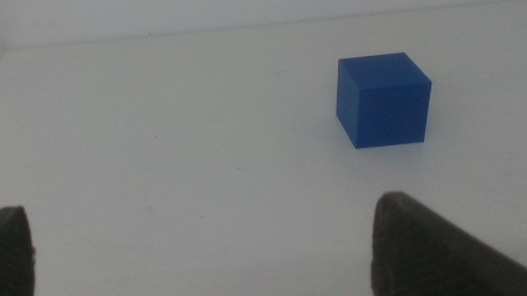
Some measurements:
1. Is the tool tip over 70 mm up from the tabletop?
Yes
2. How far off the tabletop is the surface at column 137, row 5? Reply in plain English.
It's 38 mm up.
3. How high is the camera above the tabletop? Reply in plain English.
It's 239 mm up.
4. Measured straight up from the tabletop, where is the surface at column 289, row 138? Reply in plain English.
It's 0 mm up.
